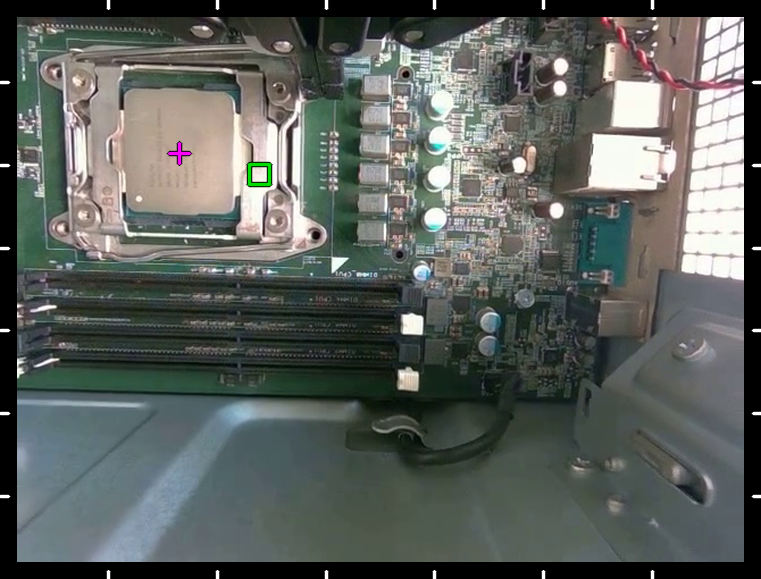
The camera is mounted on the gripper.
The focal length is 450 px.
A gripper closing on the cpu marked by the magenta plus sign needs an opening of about 4.1 cm.
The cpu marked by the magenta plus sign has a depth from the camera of 15.7 cm.
